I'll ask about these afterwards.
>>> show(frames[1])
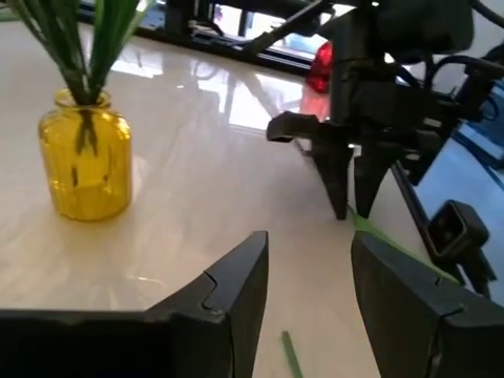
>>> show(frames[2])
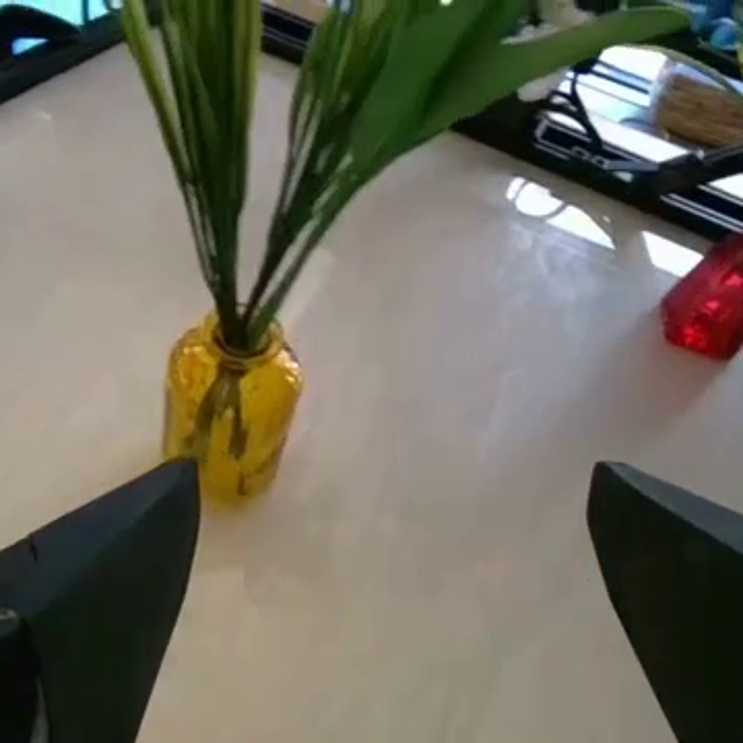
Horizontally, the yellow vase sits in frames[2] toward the left.
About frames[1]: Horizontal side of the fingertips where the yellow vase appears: left
